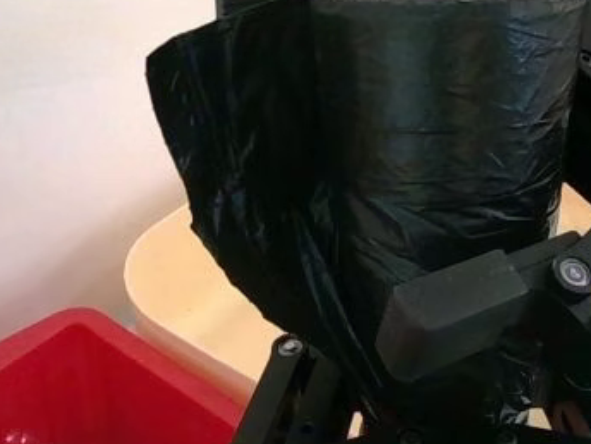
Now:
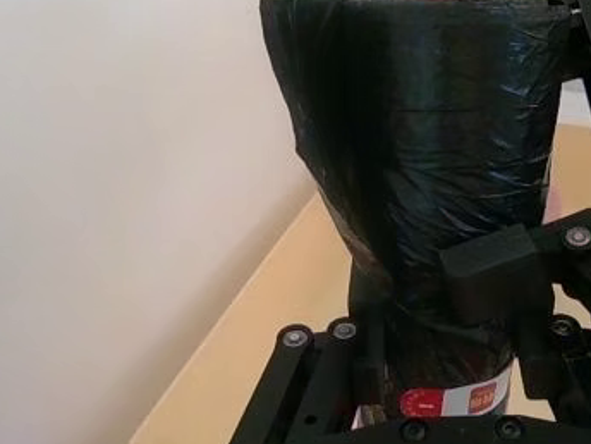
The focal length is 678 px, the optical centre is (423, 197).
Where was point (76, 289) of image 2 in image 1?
[130, 77]
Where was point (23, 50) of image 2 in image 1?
out of view
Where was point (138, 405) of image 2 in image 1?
[143, 202]
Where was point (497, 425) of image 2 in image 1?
on the gripper
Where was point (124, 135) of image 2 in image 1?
out of view
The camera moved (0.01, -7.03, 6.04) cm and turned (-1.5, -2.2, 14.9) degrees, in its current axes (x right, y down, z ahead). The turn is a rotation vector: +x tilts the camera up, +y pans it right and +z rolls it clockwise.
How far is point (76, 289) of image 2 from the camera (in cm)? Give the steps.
Same point in image 1: (130, 77)
Lens distortion: small
Corrected for the turn = (130, 77) rotated by (1.5, 2.2, -14.9) degrees = (136, 136)
Shift in y = 136 - 289 = -153 px
Pixels from centre = 136 - 197 = -61 px
Depth = (focal length * move down - pixels from centre * move ahead) / shift = (678 * (-7.03) - (-61) * 6.04) / (-153) = (-4766.34 - (-368.44)) / (-153) = -4397.9 / (-153) = 28.7 cm
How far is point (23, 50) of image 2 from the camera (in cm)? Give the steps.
Same point in image 1: out of view, so can't triangulate
Depth: about 24.6 cm
